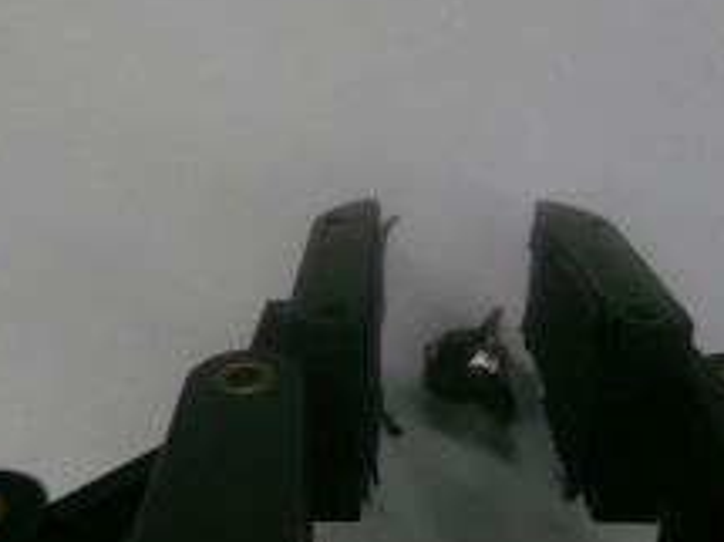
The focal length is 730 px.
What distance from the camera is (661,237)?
0.415 ft

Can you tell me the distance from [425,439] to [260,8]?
0.10 metres

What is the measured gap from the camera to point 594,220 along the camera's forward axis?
0.09 metres

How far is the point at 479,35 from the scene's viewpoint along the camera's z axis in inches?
6.09

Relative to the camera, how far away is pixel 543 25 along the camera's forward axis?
0.15 metres

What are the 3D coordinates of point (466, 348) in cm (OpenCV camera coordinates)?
(1.6, 1.2, 11.2)

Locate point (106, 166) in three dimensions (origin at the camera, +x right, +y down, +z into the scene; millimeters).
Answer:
(-49, -20, 143)

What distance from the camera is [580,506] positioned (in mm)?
105

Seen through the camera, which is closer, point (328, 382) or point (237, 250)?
point (328, 382)

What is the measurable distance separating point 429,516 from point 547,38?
10.2cm

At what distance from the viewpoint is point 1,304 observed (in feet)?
0.42

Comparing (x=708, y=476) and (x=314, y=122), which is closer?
(x=708, y=476)

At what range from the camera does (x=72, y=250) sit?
0.13m

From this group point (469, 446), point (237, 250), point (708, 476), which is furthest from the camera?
point (237, 250)

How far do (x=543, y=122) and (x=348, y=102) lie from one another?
0.128 feet

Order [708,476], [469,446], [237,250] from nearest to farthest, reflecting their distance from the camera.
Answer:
[708,476] < [469,446] < [237,250]

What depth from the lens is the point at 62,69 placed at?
157mm

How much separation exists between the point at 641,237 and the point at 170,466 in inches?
3.73

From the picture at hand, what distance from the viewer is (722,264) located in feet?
0.41

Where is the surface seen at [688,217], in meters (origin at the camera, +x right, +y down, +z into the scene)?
(0.059, -0.010, 0.128)

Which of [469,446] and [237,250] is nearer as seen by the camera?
[469,446]

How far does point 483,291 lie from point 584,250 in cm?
4.0
